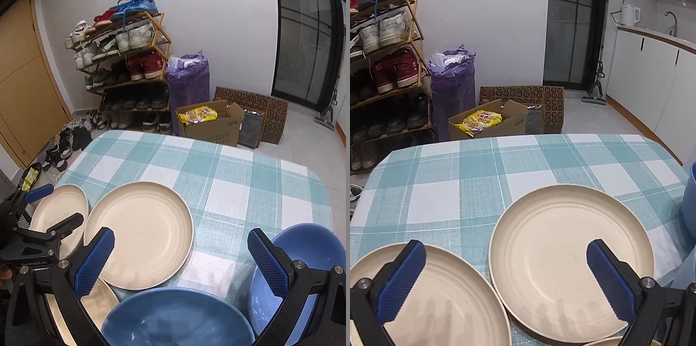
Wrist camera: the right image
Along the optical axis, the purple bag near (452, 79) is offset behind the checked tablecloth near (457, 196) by 386 millimeters.
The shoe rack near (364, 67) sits 628 millimeters from the camera.
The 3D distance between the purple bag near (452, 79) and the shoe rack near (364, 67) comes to 537 millimeters.
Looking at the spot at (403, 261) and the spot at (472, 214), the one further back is the spot at (472, 214).
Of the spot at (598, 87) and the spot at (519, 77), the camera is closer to the spot at (519, 77).
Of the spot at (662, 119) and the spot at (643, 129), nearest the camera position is the spot at (662, 119).
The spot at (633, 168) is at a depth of 351 millimeters.
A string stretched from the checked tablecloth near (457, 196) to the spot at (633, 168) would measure 331 millimeters.
